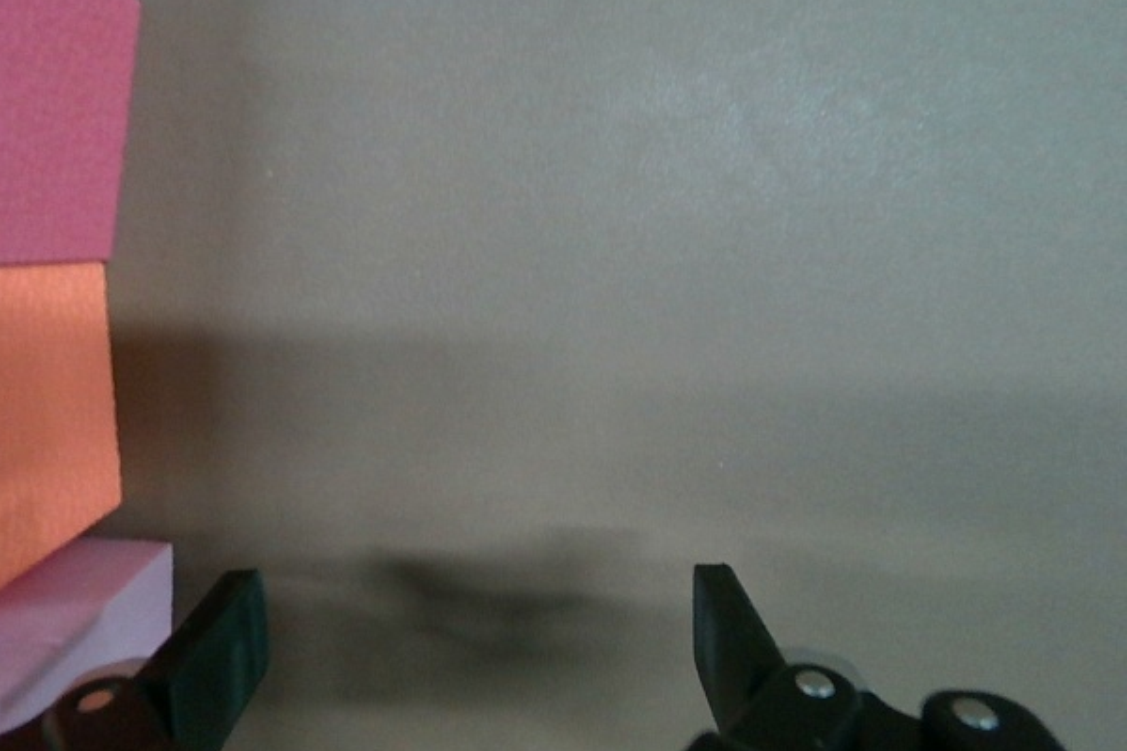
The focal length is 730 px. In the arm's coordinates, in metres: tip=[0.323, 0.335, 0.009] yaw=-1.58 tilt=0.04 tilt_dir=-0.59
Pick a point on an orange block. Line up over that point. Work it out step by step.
Orange block: pixel (21, 448)
Going straight down, the gripper lands at: (483, 546)
Offset right in the image ~ -0.088 m
Offset up in the image ~ 0.035 m
Image right, in the arm's axes = (cos(yaw), sin(yaw)) = (cos(-1.58), sin(-1.58)) = (-0.009, -1.000)
Image up, in the arm's axes = (-sin(yaw), cos(yaw)) = (1.000, -0.009)
Move = offset right * image right + offset up * image up = -0.088 * (-0.009, -1.000) + 0.035 * (1.000, -0.009) = (0.036, 0.088) m
New position = tip + move = (0.323, 0.335) + (0.036, 0.088) = (0.359, 0.423) m
Distance to move = sqrt(0.036**2 + 0.088**2) = 0.095 m
Lined up already (within 0.02 m)? 0.095 >= 0.02, so no
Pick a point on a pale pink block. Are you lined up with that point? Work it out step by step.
Pale pink block: pixel (87, 610)
Going straight down, the gripper lands at: (483, 546)
Offset right in the image ~ -0.080 m
Offset up in the image ~ 0.000 m
Image right, in the arm's axes = (cos(yaw), sin(yaw)) = (cos(-1.58), sin(-1.58)) = (-0.009, -1.000)
Image up, in the arm's axes = (-sin(yaw), cos(yaw)) = (1.000, -0.009)
Move = offset right * image right + offset up * image up = -0.080 * (-0.009, -1.000) + 0.000 * (1.000, -0.009) = (0.001, 0.080) m
New position = tip + move = (0.323, 0.335) + (0.001, 0.080) = (0.324, 0.415) m
Distance to move = sqrt(0.001**2 + 0.080**2) = 0.080 m
Lined up (within 0.02 m)? 0.080 >= 0.02, so no
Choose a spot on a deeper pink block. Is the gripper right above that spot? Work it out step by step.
Deeper pink block: pixel (29, 36)
Going straight down, the gripper lands at: (483, 546)
Offset right in the image ~ -0.079 m
Offset up in the image ~ 0.112 m
Image right, in the arm's axes = (cos(yaw), sin(yaw)) = (cos(-1.58), sin(-1.58)) = (-0.009, -1.000)
Image up, in the arm's axes = (-sin(yaw), cos(yaw)) = (1.000, -0.009)
Move = offset right * image right + offset up * image up = -0.079 * (-0.009, -1.000) + 0.112 * (1.000, -0.009) = (0.113, 0.078) m
New position = tip + move = (0.323, 0.335) + (0.113, 0.078) = (0.436, 0.413) m
Distance to move = sqrt(0.113**2 + 0.078**2) = 0.137 m
Lined up (within 0.02 m)? 0.137 >= 0.02, so no
